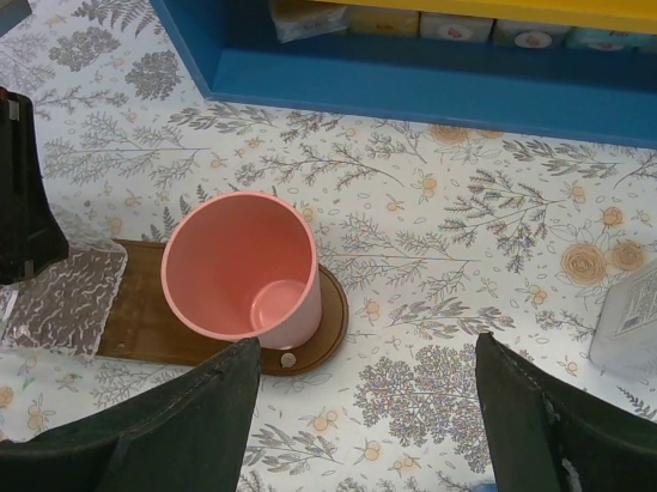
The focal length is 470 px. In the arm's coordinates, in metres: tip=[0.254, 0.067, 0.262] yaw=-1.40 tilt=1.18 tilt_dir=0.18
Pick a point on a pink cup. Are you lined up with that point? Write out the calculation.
Pink cup: pixel (239, 267)
Going straight down, the gripper lands at: (381, 403)
Error right in the image ≈ -0.101 m
Error up in the image ≈ 0.091 m
Image right, in the arm's axes = (cos(yaw), sin(yaw)) = (cos(-1.40), sin(-1.40)) = (0.170, -0.985)
Image up, in the arm's axes = (-sin(yaw), cos(yaw)) = (0.985, 0.170)
Move = error right · image right + error up · image up = -0.101 · (0.170, -0.985) + 0.091 · (0.985, 0.170) = (0.072, 0.115) m
New position = tip + move = (0.254, 0.067) + (0.072, 0.115) = (0.326, 0.182) m
Distance to move = √(0.072² + 0.115²) = 0.136 m
Lined up (within 0.02 m)? 0.136 ≥ 0.02, so no
